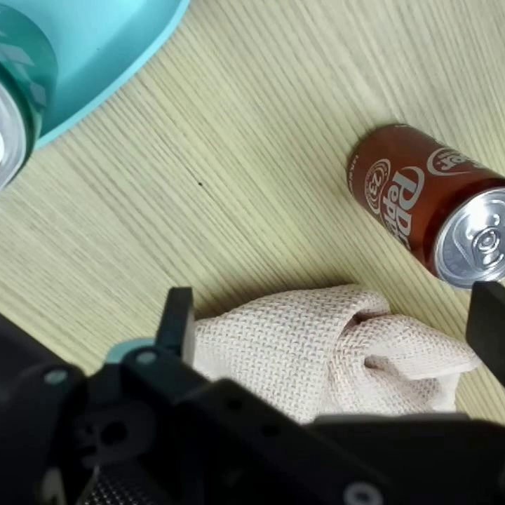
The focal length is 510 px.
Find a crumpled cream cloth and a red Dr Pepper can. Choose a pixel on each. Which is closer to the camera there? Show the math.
Crumpled cream cloth: at (286, 351), depth: about 34.0 cm
Red Dr Pepper can: at (434, 203), depth: about 24.4 cm
Comparison: 24.4 < 34.0
Closer to the camera: red Dr Pepper can
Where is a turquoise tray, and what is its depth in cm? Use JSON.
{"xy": [111, 41], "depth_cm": 26.3}
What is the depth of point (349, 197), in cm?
33.4
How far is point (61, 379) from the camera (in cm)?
10.6
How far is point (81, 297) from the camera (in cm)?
33.1
